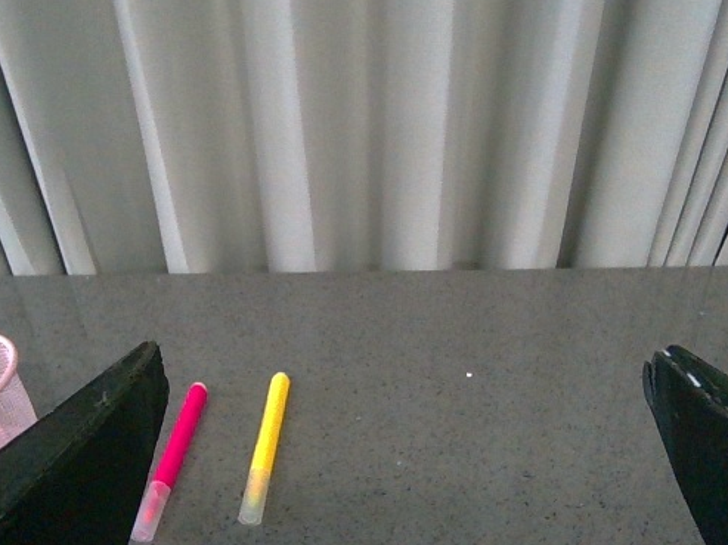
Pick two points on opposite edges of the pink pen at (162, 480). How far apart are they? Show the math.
True size ≈ 13.1 cm
Edges: (138, 541), (201, 382)
Apparent size = √((201 - 138)² + (541 - 382)²) = 171 px
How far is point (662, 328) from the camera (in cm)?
55.8
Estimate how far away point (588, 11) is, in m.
0.505
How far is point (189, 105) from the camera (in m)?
0.593
